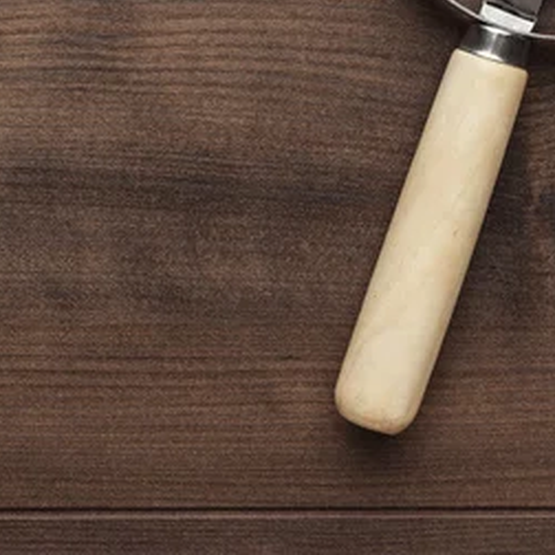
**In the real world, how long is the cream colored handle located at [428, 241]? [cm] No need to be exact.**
around 11 centimetres

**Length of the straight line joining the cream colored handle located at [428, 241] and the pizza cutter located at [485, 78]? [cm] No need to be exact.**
around 5 centimetres

